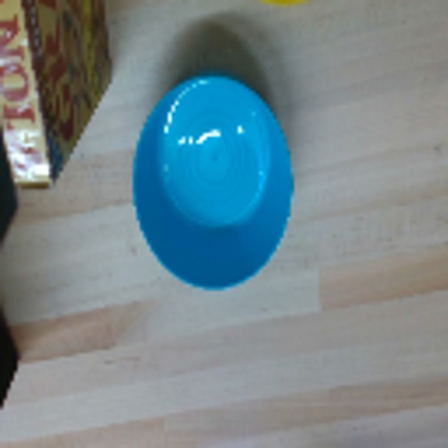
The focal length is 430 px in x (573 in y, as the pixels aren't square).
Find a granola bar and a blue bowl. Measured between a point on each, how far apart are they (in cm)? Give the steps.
Granola bar: at (50, 85), depth ≈ 22.9 cm
Blue bowl: at (211, 183), depth ≈ 35.3 cm
Difference in the image plane ≈ 8.6 cm
Depth difference = 35.3 − 22.9 = 12.4 cm
Straight-line distance = √(difference in the image plane² + depth difference²) = √(8.6² + 12.4²) = 15.1 cm
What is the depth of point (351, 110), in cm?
34.0
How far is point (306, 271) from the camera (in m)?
0.384
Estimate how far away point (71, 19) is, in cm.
25.8
